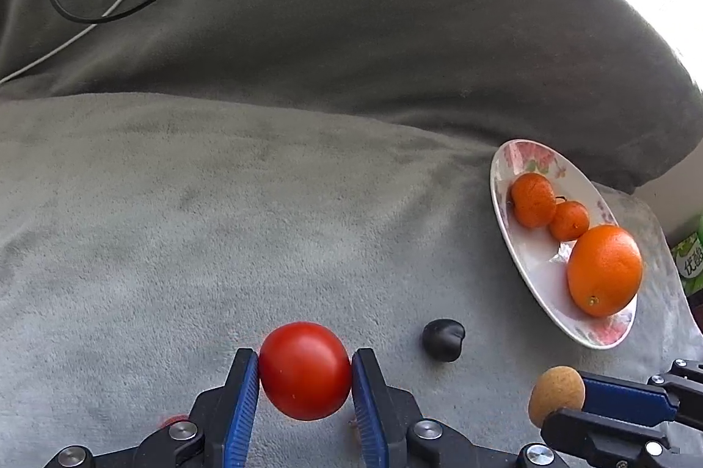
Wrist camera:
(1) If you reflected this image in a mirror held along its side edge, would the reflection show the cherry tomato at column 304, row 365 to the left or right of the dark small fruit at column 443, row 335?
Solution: Right.
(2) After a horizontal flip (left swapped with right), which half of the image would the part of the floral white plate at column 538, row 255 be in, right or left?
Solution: Left.
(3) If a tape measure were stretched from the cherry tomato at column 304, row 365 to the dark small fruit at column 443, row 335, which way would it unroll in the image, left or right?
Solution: Right.
